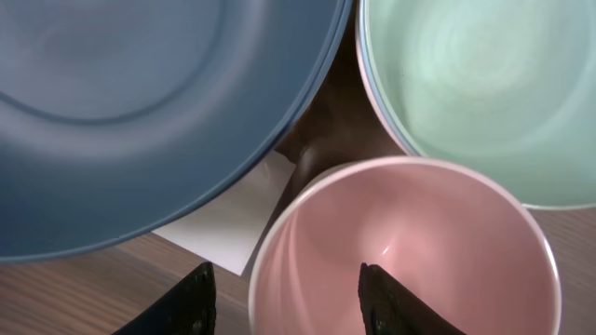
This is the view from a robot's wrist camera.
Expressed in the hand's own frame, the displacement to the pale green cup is 8.1 cm to the right, 5.6 cm up and 6.7 cm forward.
